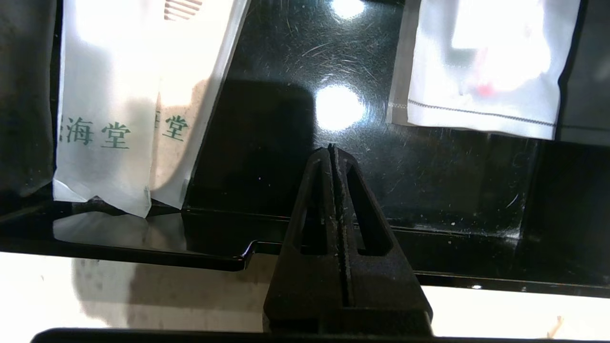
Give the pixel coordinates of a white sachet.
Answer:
(481,72)

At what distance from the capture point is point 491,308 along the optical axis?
0.184 m

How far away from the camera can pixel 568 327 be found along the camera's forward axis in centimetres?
19.8

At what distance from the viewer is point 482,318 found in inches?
7.30
